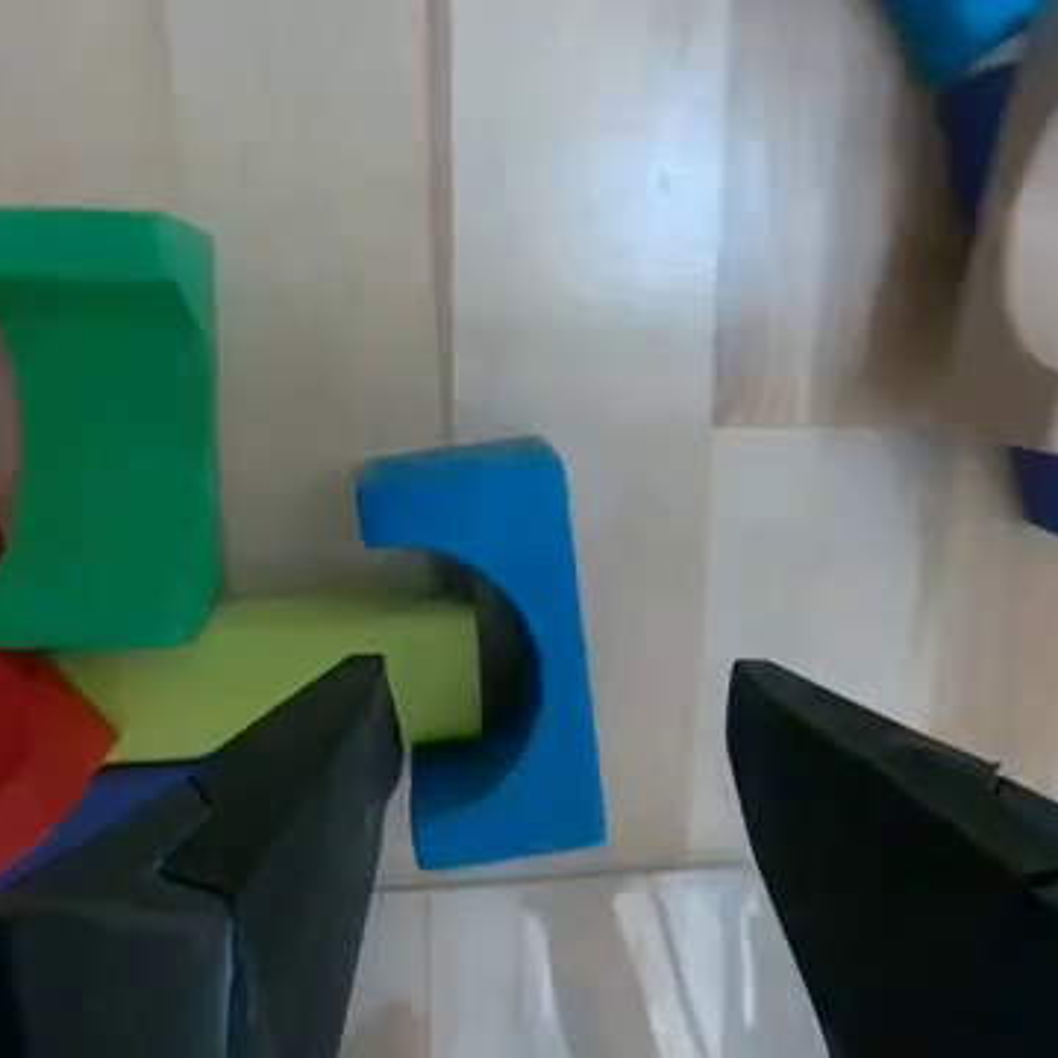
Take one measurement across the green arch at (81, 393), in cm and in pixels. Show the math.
True size ≈ 6.1 cm
Opposite edges: (78, 210), (87, 651)
Size in pixels = √((87 − 78)² + (651 − 210)²) = 441 px
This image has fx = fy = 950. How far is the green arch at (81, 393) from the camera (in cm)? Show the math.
Depth = focal length × true size / size in pixels = 950 × 6.1 / 441 = 13.1 cm
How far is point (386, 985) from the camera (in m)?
0.18
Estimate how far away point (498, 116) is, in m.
0.15
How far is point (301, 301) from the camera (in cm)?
15.4
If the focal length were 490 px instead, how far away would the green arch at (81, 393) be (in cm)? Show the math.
Depth = focal length × true size / size in pixels = 490 × 6.1 / 441 = 6.8 cm
